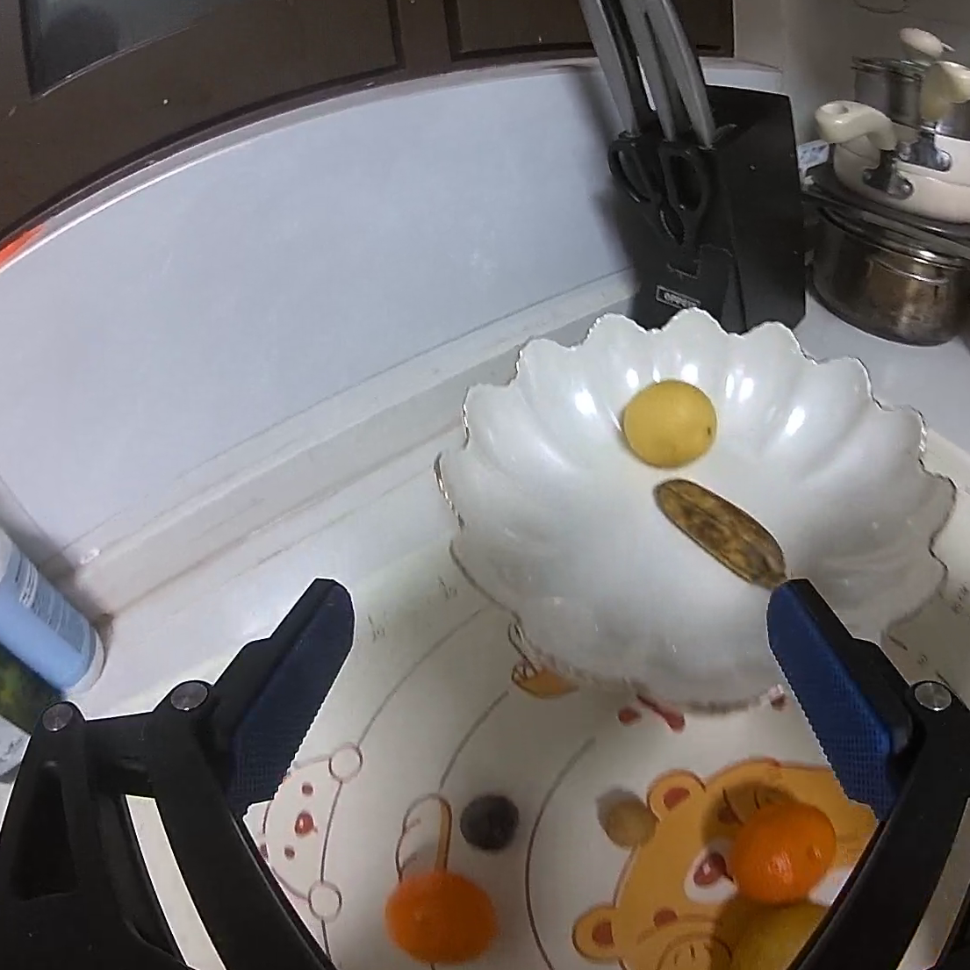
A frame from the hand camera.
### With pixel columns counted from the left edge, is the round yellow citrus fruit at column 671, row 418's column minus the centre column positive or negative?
Positive.

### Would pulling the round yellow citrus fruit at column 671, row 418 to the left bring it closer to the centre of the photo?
Yes.

